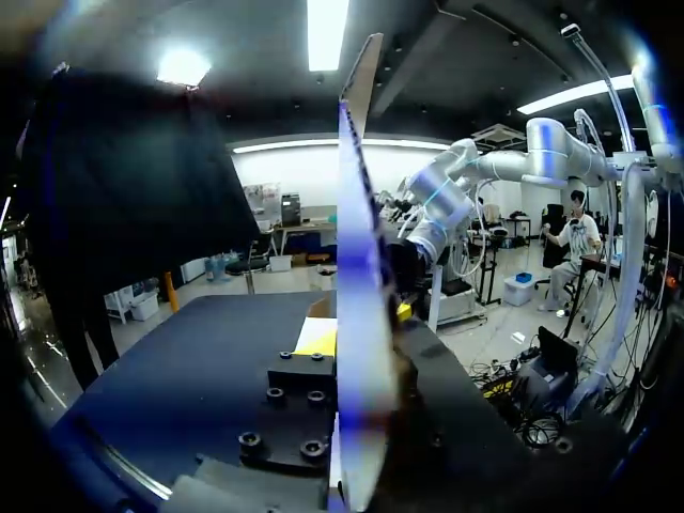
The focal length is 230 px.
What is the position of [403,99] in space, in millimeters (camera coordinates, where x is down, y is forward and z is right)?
(-3052, 3700, 1199)

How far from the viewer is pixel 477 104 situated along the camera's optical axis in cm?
328.0

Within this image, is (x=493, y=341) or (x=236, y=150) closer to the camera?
(x=493, y=341)

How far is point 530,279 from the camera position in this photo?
1885 millimetres

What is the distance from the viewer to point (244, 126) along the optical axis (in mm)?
4048

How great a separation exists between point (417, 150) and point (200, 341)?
5674 millimetres

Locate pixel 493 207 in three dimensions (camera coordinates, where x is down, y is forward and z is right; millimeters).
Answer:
(-987, 4261, 3392)

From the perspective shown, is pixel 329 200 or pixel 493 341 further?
pixel 329 200

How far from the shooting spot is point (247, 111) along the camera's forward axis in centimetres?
369.5

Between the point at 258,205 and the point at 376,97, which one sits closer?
the point at 376,97

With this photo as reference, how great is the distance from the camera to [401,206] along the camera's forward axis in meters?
1.481

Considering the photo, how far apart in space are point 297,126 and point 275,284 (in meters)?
3.291

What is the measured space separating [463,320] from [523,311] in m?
0.749

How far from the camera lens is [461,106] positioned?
3556 mm

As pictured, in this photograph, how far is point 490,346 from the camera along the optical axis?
4.392ft

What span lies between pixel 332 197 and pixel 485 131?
367.1 centimetres

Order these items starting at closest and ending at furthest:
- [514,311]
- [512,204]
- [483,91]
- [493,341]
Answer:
[493,341] < [514,311] < [483,91] < [512,204]

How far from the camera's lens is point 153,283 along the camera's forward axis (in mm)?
2271

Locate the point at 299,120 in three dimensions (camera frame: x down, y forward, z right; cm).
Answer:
(-279.9, 418.2, -94.1)

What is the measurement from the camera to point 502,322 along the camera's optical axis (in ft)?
5.328

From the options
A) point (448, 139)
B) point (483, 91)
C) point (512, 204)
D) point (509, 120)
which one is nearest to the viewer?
point (483, 91)

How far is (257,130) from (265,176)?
1072 mm

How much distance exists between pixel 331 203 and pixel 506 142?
4.508 m
